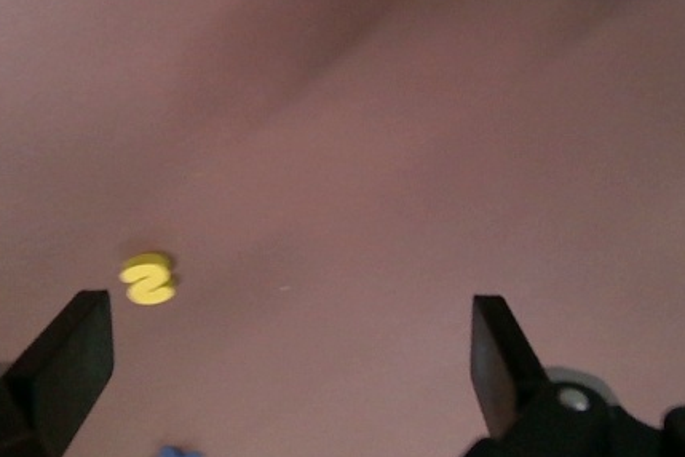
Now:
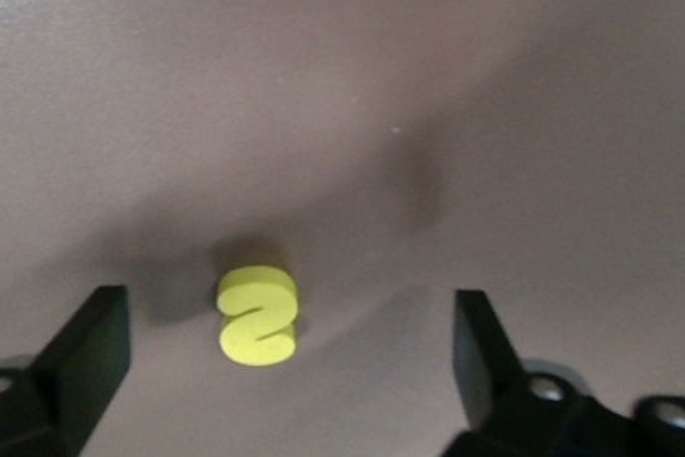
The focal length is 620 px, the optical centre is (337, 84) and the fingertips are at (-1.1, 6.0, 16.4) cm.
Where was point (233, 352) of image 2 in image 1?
[137, 299]
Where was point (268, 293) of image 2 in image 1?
[152, 268]
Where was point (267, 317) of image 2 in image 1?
[152, 280]
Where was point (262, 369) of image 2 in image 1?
[150, 307]
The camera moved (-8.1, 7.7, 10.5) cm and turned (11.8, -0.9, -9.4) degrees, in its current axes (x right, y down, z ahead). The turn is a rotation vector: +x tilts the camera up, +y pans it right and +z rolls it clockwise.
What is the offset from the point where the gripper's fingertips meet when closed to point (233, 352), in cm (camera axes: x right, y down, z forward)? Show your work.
In image 1: (137, 299)
Lens distortion: small
Without the rotation = (137, 299) rotated by (-11.8, 0.9, 9.4) degrees = (83, 413)
Shift in x = 83 - 233 = -150 px
Pixels from centre = 83 - 337 = -254 px
Depth = (focal length * move right - pixels from centre * move ahead) / shift = (620 * (-8.1) - (-254) * 10.5) / (-150) = (-5022 - (-2667)) / (-150) = -2355 / (-150) = 15.7 cm
Right of the camera = (x - centre x) * depth / focal length = (233 - 337) * 15.7 / 620 = -2.6 cm
Down from the camera = (y - centre y) * depth / focal length = (352 - 84) * 15.7 / 620 = 6.8 cm
Offset = (right, down, depth) - fingertips = (-2.6, 6.8, 15.7) - (-1.1, 6.0, 16.4) = (-1.5, 0.8, -0.7) cm
Would the fingertips close on that exact spot? yes
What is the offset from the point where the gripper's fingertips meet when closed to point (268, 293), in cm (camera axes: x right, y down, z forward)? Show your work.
In image 1: (152, 268)
Lens distortion: small
Without the rotation = (152, 268) rotated by (-11.8, 0.9, 9.4) degrees = (107, 380)
Shift in x = 107 - 268 = -161 px
Pixels from centre = 107 - 337 = -230 px
Depth = (focal length * move right - pixels from centre * move ahead) / shift = (620 * (-8.1) - (-230) * 10.5) / (-161) = (-5022 - (-2415)) / (-161) = -2607 / (-161) = 16.2 cm
Right of the camera = (x - centre x) * depth / focal length = (268 - 337) * 16.2 / 620 = -1.8 cm
Down from the camera = (y - centre y) * depth / focal length = (293 - 84) * 16.2 / 620 = 5.5 cm
Offset = (right, down, depth) - fingertips = (-1.8, 5.5, 16.2) - (-1.1, 6.0, 16.4) = (-0.7, -0.5, -0.2) cm
Would the fingertips close on that exact spot? yes
